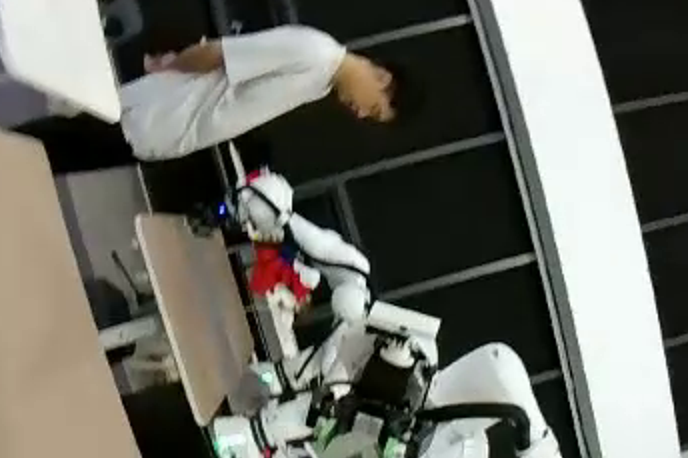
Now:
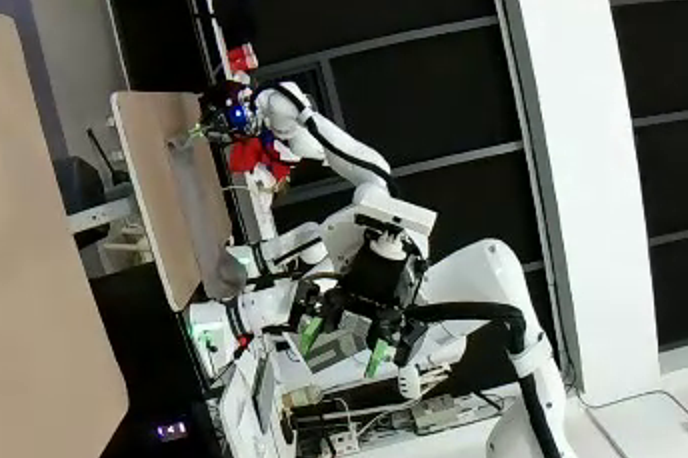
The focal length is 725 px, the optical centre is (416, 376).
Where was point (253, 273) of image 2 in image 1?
[275, 388]
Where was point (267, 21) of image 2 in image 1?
[280, 142]
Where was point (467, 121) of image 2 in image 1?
[480, 235]
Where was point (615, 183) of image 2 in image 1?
[627, 287]
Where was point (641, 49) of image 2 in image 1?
[645, 152]
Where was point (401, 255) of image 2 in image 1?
[409, 361]
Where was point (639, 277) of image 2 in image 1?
[656, 379]
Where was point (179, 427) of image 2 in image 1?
out of view
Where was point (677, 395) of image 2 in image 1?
out of view
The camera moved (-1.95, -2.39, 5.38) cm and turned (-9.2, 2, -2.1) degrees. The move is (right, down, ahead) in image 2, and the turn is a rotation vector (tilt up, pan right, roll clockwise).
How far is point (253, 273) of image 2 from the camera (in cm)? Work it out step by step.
In image 1: (275, 388)
Lens distortion: small
With the camera's turn undone = (275, 388) rotated by (9.2, -2, 2.1) degrees = (249, 265)
Parallax in y = 265 - 273 = -8 px, too small to triangulate
Depth ≈ 245.8 cm
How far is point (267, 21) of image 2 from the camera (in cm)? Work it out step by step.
In image 1: (280, 142)
Lens distortion: too large to triangulate
Depth ≈ 398.4 cm
